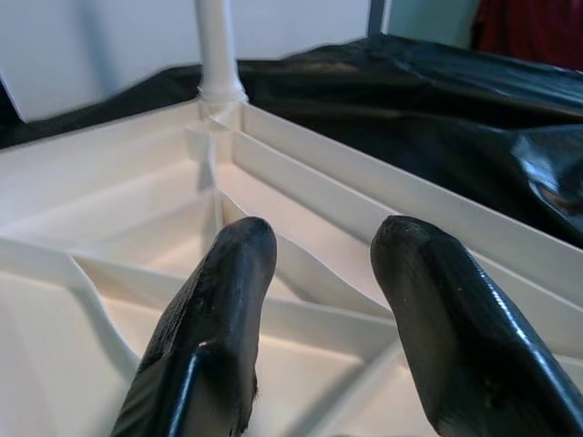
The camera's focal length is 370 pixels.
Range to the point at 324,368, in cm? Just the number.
15.6
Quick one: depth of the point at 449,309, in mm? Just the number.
63
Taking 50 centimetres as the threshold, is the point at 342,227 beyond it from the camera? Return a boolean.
False
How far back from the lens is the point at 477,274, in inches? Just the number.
2.6
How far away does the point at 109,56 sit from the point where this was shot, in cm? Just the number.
48.0
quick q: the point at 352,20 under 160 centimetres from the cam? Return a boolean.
True
